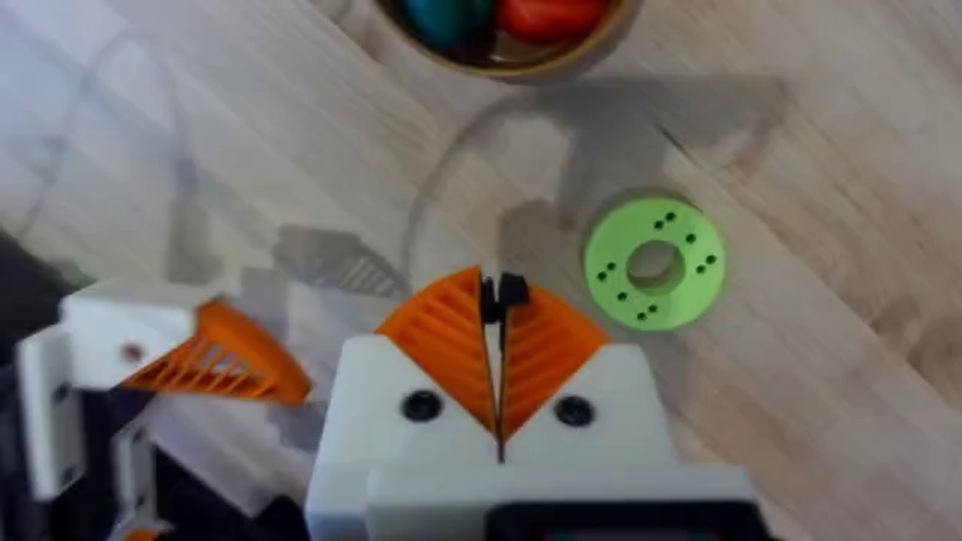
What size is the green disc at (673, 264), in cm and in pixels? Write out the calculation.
Actual span: about 8.9 cm
Opposite edges: (583, 264), (725, 264)
Span in the image = 725 - 583 = 142 px
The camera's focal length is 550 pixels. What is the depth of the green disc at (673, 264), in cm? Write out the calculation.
Distance = focal length * actual span / span in the image = 550 * 8.9 / 142 = 34.5 cm
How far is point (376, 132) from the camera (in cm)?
36.8
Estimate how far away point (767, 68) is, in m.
0.334
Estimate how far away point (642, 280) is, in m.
0.371
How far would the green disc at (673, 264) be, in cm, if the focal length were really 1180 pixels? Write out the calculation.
Distance = focal length * actual span / span in the image = 1180 * 8.9 / 142 = 74.0 cm
